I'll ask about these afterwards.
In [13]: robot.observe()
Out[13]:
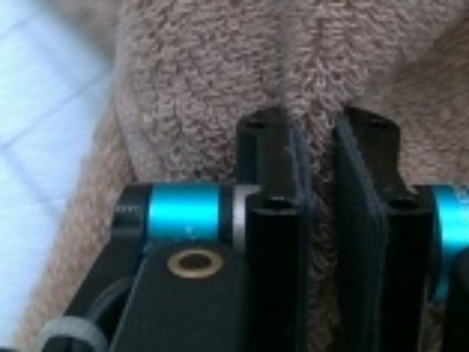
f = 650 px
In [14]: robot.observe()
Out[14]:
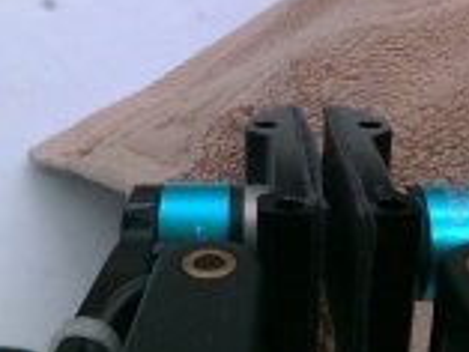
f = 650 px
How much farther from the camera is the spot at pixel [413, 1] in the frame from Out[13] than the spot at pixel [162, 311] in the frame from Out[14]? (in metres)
0.035 metres
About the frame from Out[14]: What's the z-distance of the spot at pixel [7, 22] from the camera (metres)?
Around 0.239 metres
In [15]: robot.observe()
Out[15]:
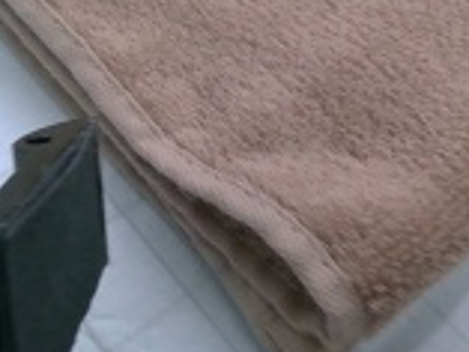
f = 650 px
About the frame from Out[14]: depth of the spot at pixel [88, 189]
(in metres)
Around 0.201 metres
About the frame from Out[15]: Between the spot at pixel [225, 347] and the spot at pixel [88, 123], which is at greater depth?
The spot at pixel [225, 347]
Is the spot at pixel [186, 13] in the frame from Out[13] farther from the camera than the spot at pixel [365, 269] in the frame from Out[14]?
Yes
